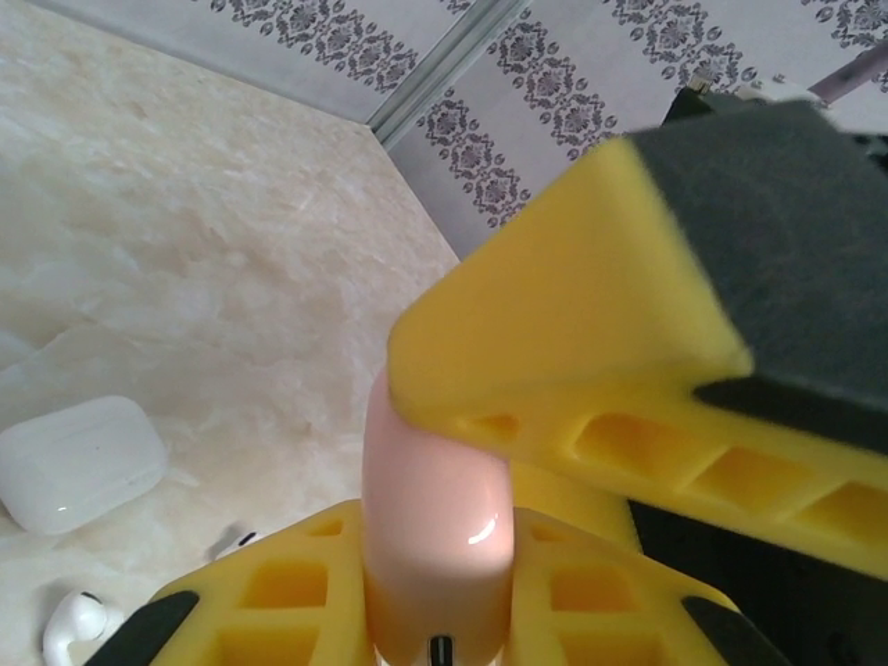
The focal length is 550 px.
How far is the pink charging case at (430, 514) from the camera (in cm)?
7.0
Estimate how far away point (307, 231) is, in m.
0.459
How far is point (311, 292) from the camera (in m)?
0.412
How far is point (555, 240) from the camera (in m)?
0.060
